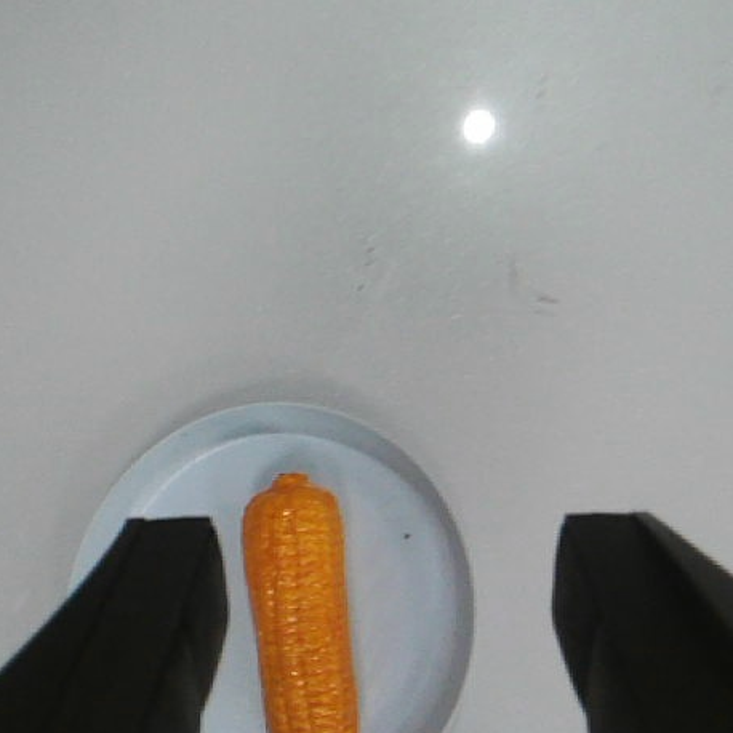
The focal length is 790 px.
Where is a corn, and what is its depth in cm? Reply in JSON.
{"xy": [295, 549], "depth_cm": 33.4}
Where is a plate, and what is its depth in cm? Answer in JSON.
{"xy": [408, 572], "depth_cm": 37.0}
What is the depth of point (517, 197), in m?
0.401
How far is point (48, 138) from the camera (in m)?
0.424
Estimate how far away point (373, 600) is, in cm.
36.9
